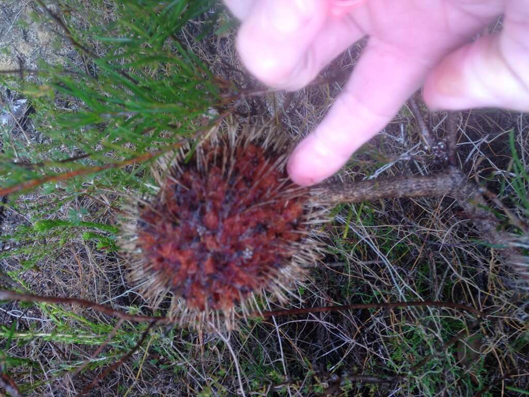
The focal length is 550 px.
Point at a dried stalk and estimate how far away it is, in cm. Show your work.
Pixel: (428, 189)
Edge pixels: (312, 188), (510, 235)
Apparent size = √((510 - 312)² + (235 - 188)²) = 204 px
Real size ≈ 7.9 cm
Distance from the camera = focal length × real size / apparent size = 550 × 7.9 / 204 = 21.3 cm
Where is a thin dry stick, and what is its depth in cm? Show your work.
Pixel: (373, 305)
Edge pixels: (256, 315), (481, 311)
Apparent size = √((481 - 256)² + (315 - 311)²) = 225 px
Real size ≈ 9.3 cm
Distance from the camera = focal length × real size / apparent size = 550 × 9.3 / 225 = 22.7 cm
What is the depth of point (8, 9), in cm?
30.7
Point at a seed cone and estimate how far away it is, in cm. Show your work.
Pixel: (222, 229)
Edge pixels: (157, 306), (285, 142)
Apparent size = √((285 - 157)² + (306 - 142)²) = 208 px
Real size ≈ 6.7 cm
Distance from the camera = focal length × real size / apparent size = 550 × 6.7 / 208 = 17.7 cm
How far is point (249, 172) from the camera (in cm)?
17.9
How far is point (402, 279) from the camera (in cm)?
25.3
